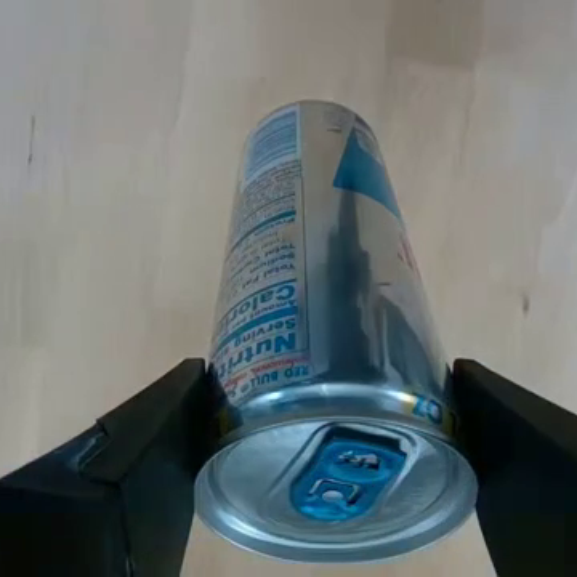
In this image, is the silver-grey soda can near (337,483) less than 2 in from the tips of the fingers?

Yes.

